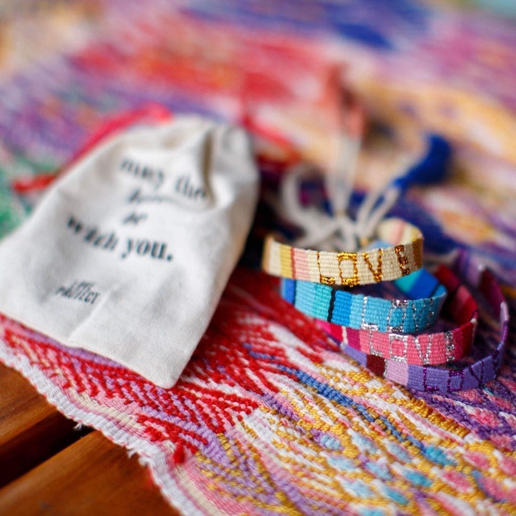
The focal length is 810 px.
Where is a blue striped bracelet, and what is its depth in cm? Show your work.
Pixel: (371, 306)
Edges: (281, 296), (441, 306)
Size in the image = sqrt((441 - 281)^2 + (306 - 296)^2) = 160 px
Physical size: about 5.8 cm
Depth = focal length * physical size / size in the image = 810 * 5.8 / 160 = 29.4 cm
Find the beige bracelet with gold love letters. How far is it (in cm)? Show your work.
Pixel: (349, 261)
Edges: (262, 266), (421, 251)
Size in the image = sqrt((421 - 262)^2 + (266 - 251)^2) = 160 px
Physical size: about 5.8 cm
Depth = focal length * physical size / size in the image = 810 * 5.8 / 160 = 29.4 cm
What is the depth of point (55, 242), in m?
0.320
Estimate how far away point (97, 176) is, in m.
0.354
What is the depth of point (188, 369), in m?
0.293
